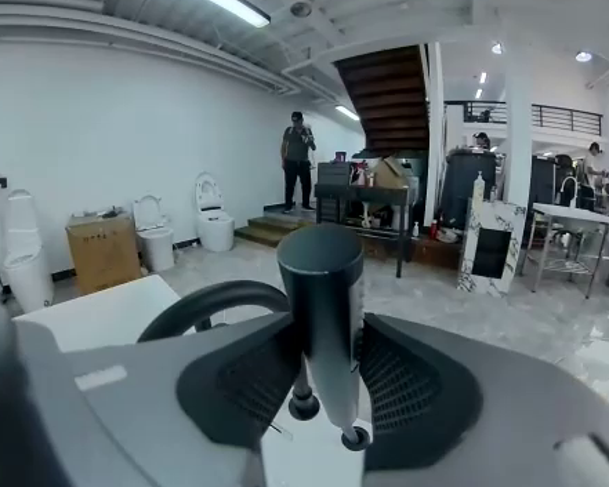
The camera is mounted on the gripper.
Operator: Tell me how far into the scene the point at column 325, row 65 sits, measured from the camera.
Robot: 2433 mm
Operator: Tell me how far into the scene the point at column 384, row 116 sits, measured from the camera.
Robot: 3131 mm
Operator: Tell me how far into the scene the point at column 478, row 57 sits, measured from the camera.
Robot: 1963 mm
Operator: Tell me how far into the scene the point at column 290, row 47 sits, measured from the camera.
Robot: 2158 mm
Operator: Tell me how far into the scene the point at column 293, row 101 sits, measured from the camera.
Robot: 3771 mm
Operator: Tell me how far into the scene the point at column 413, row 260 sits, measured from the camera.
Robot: 2206 mm
